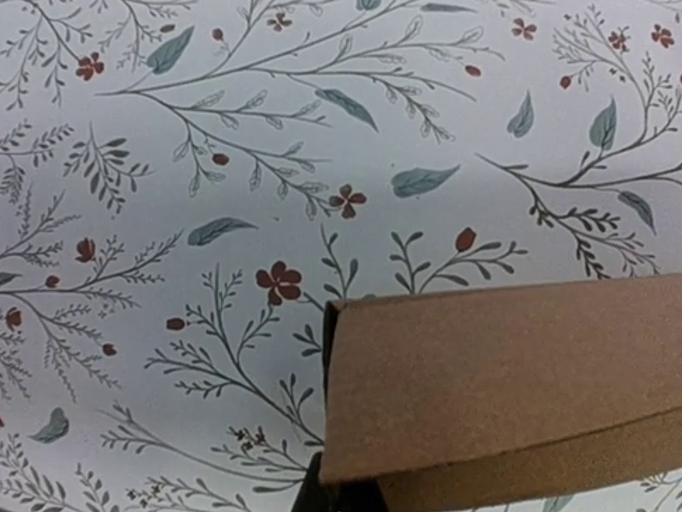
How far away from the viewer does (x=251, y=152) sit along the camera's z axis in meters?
0.214

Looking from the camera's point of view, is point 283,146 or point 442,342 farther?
point 283,146

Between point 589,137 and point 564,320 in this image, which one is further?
point 589,137

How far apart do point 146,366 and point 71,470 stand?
7.1 cm

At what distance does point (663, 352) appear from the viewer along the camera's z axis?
0.296 feet

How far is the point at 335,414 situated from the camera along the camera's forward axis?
3.26 inches

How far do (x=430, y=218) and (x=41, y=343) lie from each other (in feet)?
0.647

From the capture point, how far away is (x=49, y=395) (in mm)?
200

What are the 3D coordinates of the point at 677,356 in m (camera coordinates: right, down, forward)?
(0.076, 0.024, 0.089)

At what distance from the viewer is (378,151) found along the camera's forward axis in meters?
0.212

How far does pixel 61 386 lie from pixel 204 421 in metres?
0.076

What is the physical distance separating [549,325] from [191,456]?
16.4 cm

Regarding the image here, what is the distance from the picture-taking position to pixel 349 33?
0.729 feet

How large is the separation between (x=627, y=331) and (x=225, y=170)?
6.94 inches

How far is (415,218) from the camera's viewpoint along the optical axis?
0.677ft

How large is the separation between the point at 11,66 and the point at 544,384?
31.6 cm

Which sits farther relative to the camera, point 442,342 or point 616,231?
point 616,231

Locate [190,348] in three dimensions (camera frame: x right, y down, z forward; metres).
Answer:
(-0.066, 0.041, 0.201)

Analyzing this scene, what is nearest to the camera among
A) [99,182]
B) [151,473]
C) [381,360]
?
[381,360]

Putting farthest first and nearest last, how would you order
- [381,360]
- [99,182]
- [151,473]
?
[99,182]
[151,473]
[381,360]

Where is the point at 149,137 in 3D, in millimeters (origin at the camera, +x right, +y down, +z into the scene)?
(-94, -58, 218)

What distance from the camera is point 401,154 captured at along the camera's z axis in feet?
0.693

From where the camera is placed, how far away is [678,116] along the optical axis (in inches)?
8.21
